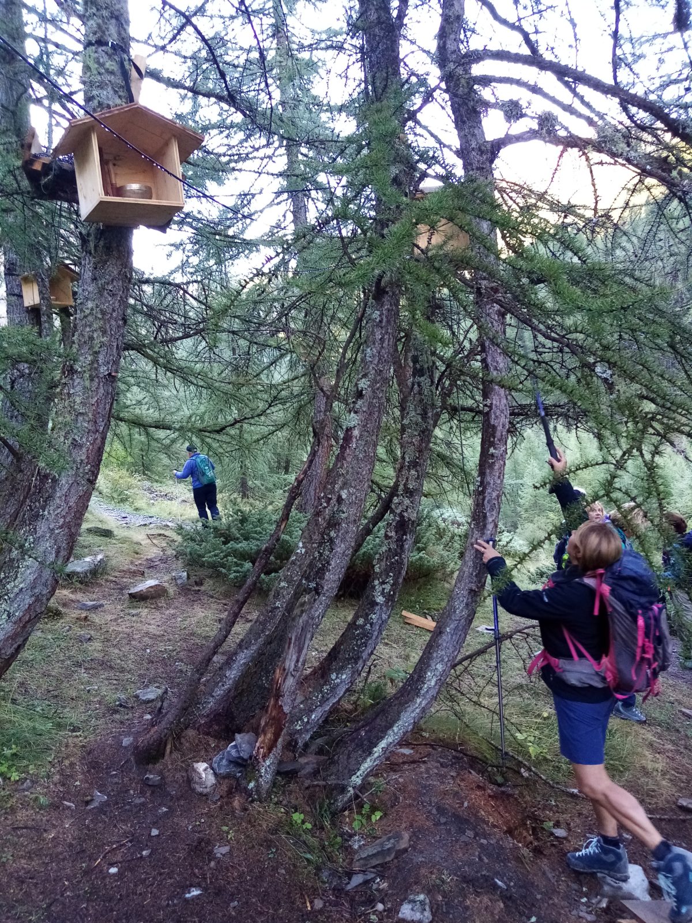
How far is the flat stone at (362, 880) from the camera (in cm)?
264.0
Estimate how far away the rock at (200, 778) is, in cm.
314.0
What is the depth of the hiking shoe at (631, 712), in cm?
540.0
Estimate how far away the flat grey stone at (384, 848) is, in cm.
279.0
